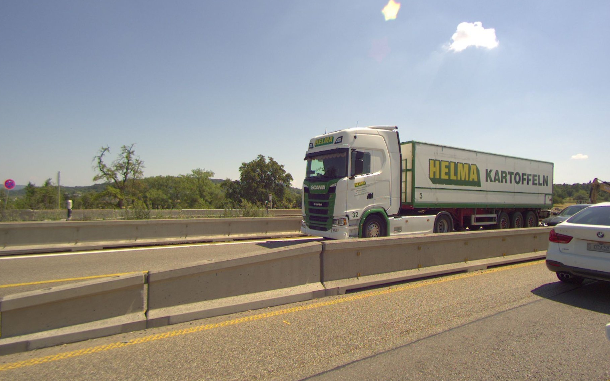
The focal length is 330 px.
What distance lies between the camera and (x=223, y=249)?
31.6ft

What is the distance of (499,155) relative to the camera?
15198mm

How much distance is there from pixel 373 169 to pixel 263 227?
4.70 metres

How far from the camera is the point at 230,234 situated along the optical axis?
11.8m

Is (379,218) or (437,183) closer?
(379,218)

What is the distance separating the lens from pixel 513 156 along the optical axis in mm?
15830

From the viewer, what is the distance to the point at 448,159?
1313cm

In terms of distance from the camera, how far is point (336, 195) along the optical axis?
11.2 meters

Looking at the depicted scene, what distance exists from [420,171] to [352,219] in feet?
11.6

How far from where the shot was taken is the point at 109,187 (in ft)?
133

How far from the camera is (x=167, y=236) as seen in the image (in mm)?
10554

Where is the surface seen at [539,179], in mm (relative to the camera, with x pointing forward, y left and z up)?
(17319, -12288, 529)

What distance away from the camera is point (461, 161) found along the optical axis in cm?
1361

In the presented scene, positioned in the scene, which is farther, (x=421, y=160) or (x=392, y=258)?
(x=421, y=160)

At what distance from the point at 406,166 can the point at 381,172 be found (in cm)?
125

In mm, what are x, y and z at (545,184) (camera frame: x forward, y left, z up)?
(17707, -12880, 326)

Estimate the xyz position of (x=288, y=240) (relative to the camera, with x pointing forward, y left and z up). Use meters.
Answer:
(12.08, 0.61, -1.76)

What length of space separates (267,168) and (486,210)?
50533 millimetres

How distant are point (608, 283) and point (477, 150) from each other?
11072mm

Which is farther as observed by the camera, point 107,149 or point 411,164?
point 107,149

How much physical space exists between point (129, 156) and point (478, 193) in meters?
43.1

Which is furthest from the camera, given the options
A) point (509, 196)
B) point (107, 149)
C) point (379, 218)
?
point (107, 149)

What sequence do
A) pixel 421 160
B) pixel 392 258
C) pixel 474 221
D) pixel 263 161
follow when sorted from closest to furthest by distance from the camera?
1. pixel 392 258
2. pixel 421 160
3. pixel 474 221
4. pixel 263 161
